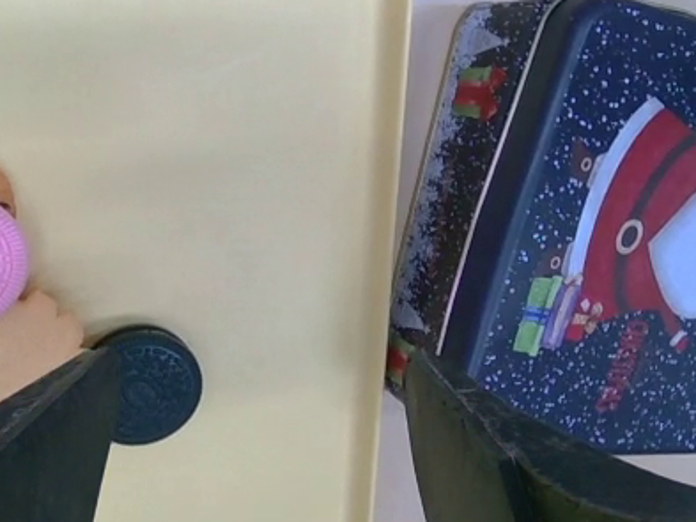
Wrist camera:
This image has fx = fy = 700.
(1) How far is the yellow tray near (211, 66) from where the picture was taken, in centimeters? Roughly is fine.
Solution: 25 cm.
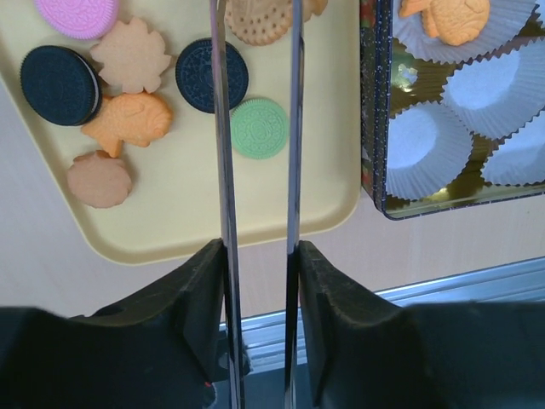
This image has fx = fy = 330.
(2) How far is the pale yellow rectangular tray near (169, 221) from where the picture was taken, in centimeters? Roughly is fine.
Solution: 27 cm.
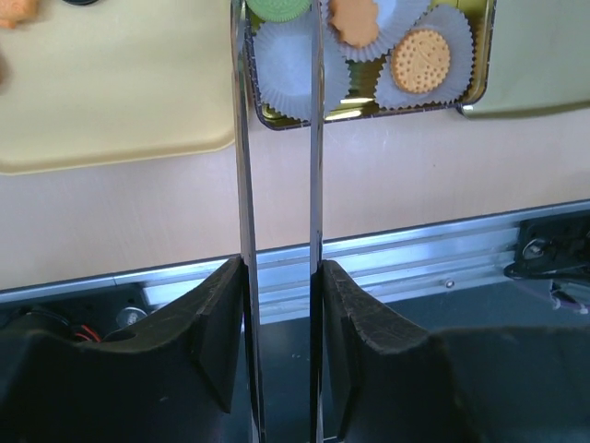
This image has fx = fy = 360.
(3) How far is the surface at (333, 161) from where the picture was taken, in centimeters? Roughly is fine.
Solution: 33 cm.
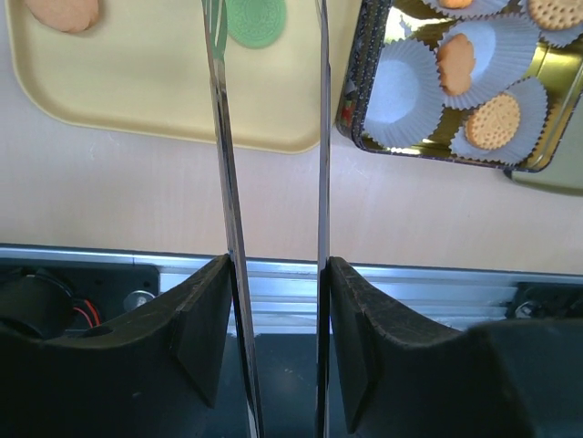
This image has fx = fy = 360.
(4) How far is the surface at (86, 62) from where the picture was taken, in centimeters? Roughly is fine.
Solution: 24 cm.
